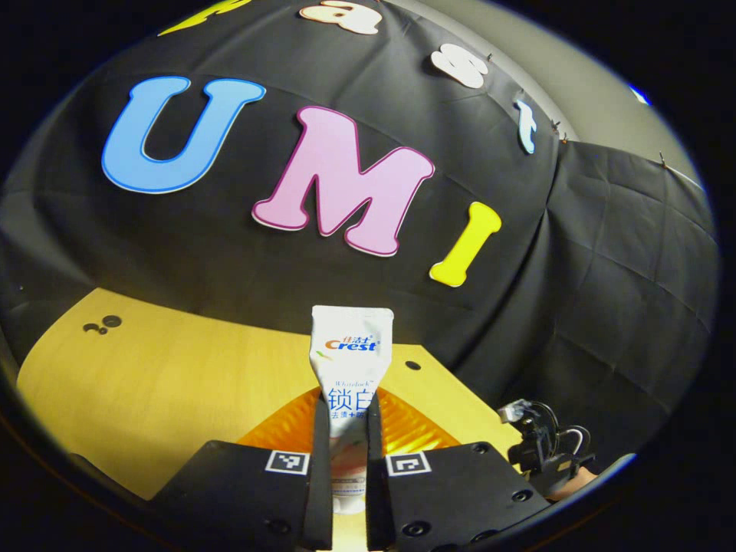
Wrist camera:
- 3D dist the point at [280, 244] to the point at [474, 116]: 660 millimeters
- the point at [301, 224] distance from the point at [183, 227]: 253 millimeters
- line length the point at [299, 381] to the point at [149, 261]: 454 millimeters
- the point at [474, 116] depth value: 509 millimeters
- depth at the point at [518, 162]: 638 millimeters
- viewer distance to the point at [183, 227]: 385 millimeters
